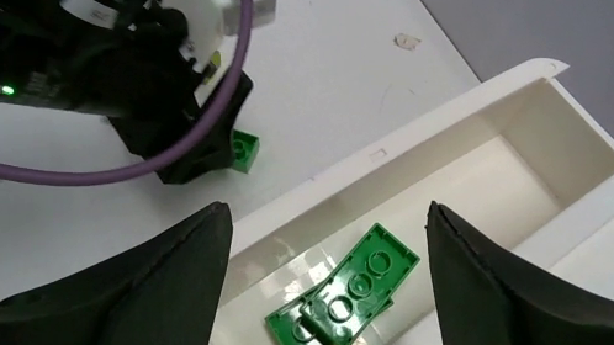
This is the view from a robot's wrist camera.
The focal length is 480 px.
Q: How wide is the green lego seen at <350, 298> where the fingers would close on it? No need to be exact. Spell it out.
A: Three centimetres.
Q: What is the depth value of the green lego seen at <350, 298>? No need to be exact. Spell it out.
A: Twenty-five centimetres.
